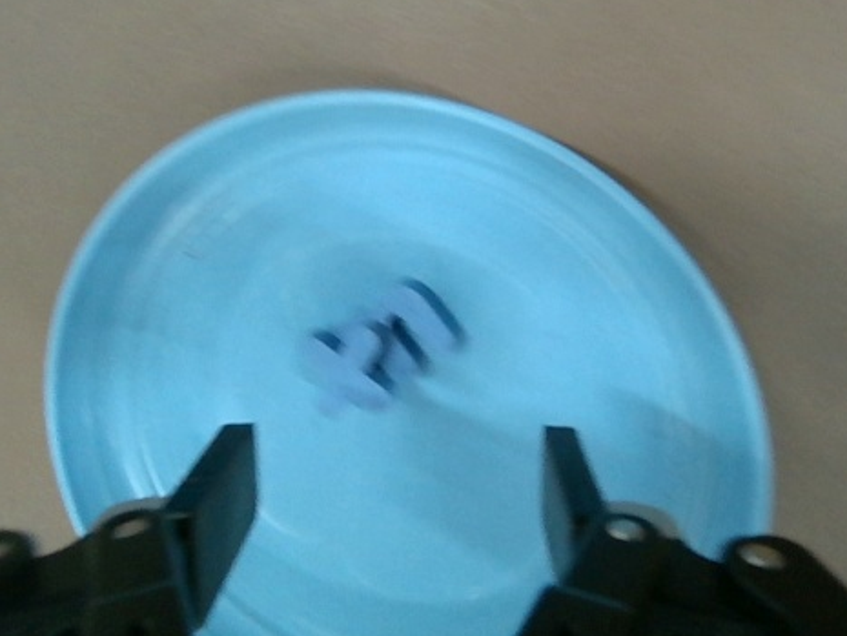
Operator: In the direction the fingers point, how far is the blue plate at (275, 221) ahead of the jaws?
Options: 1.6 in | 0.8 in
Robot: 1.6 in
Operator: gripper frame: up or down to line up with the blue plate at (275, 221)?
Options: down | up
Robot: up
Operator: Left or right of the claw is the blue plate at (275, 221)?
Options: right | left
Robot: left
